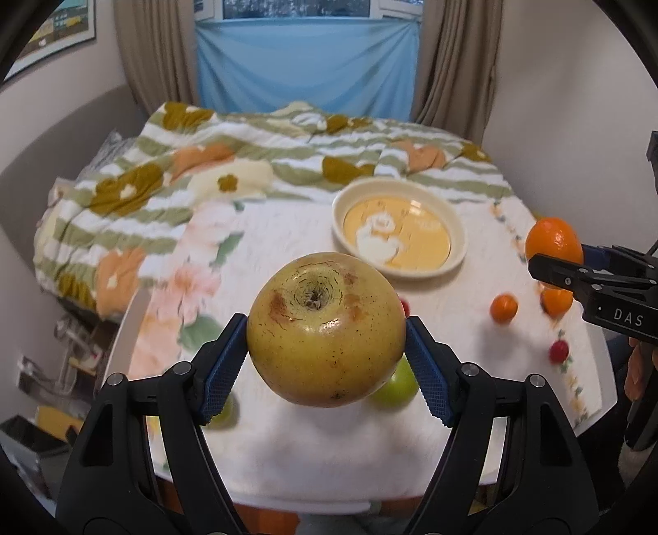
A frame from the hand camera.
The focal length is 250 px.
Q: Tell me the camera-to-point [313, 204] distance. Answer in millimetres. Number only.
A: 407
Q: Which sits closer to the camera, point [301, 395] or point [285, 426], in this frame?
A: point [301, 395]
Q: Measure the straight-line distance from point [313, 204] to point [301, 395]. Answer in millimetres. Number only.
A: 348
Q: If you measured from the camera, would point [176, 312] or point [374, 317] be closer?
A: point [374, 317]
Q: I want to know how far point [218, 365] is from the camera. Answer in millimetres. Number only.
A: 72
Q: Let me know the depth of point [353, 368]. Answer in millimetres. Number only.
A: 80
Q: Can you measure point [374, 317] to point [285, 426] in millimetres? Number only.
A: 186
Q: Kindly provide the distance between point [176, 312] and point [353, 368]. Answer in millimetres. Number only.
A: 271
